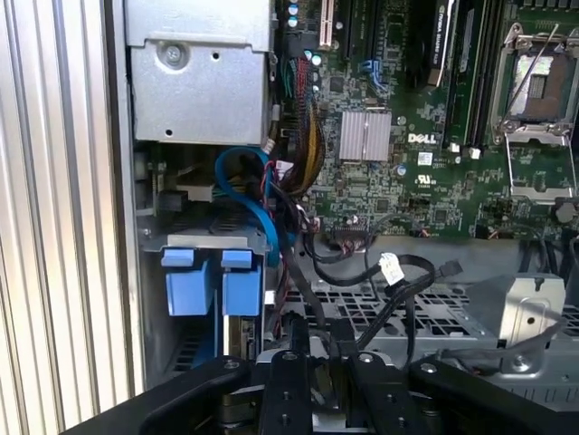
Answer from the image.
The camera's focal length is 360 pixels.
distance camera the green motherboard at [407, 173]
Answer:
0.329 metres
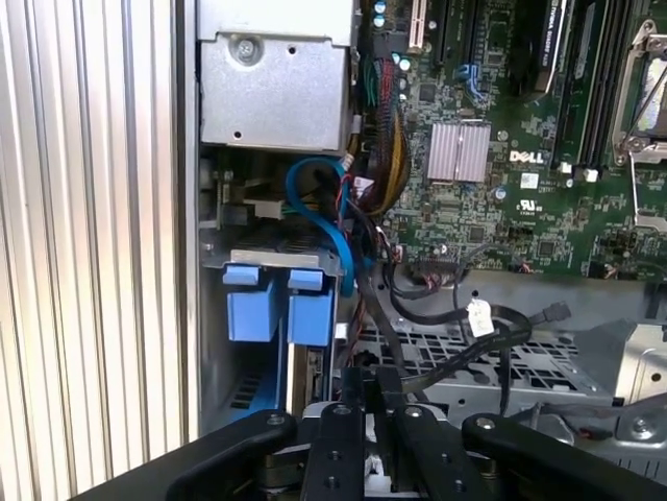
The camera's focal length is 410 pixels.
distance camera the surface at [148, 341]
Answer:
0.392 metres
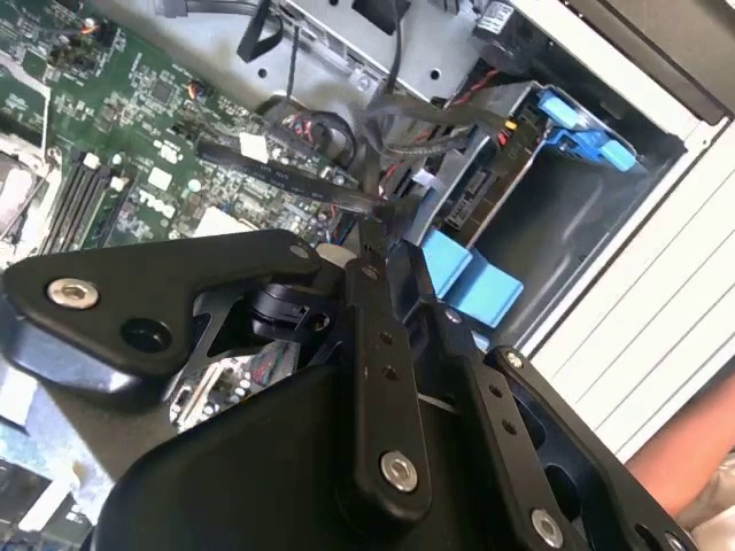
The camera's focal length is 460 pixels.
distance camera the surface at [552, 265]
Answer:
0.229 metres
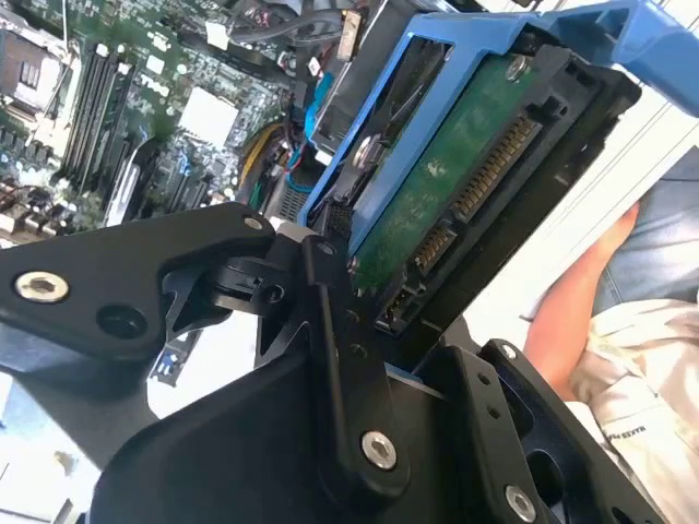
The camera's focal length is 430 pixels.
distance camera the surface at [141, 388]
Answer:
0.068 metres
